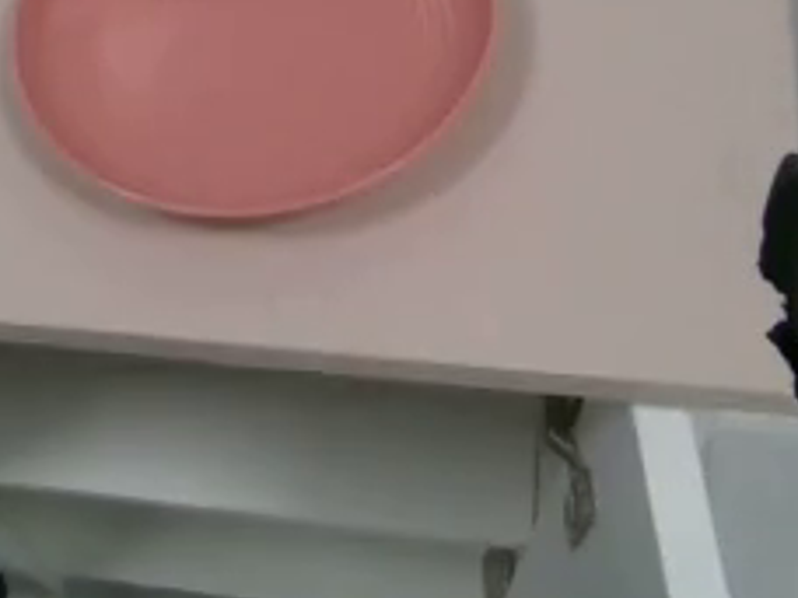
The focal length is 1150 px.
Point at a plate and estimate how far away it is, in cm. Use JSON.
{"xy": [250, 15], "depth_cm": 42.2}
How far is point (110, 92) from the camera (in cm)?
41.4
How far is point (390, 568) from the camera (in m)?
0.93
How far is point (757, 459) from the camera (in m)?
1.00
